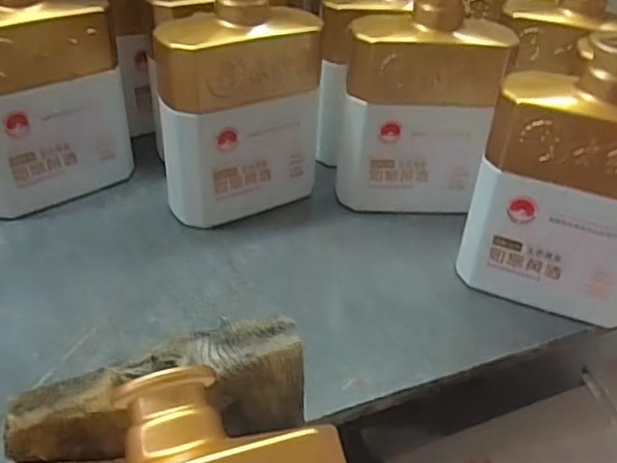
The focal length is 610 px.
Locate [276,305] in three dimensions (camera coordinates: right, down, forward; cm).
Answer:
(-2.0, 4.6, 38.3)

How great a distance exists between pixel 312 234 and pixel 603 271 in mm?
196

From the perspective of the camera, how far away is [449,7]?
39.4cm

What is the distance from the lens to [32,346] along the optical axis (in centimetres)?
35.1

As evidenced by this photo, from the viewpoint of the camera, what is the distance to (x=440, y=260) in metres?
0.422

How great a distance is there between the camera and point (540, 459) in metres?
0.440

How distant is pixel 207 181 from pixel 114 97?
0.340ft

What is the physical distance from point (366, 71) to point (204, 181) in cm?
13.2

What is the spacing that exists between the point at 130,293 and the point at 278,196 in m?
0.137

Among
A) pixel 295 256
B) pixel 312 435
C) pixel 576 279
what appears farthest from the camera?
pixel 295 256

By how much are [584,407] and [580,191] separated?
22.4cm

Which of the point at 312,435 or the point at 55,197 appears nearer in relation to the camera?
the point at 312,435

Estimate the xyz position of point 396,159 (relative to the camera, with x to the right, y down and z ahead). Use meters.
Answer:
(0.064, -0.053, 0.444)

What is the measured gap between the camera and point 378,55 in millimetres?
395

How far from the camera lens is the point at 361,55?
401mm

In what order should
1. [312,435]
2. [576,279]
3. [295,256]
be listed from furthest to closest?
[295,256] → [576,279] → [312,435]

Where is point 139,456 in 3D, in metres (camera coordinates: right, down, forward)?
(-0.059, 0.079, 0.216)

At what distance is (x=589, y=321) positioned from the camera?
383 mm

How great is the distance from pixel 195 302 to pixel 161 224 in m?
0.089

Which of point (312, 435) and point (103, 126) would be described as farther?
point (103, 126)

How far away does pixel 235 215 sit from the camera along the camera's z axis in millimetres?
455

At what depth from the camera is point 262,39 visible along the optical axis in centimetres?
38.5

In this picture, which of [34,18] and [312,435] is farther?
[34,18]
